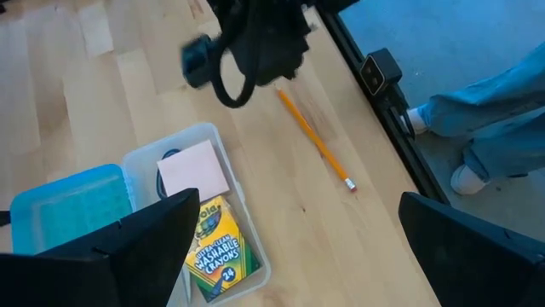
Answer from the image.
Report the depth value at the point at (119, 193). Answer: about 37.4 cm
Of the point at (400, 42) and the point at (441, 289), which has the smaller depth? Answer: the point at (441, 289)
Work out how far the point at (371, 282) is from the camera's viewpoint. Answer: about 32.6 cm
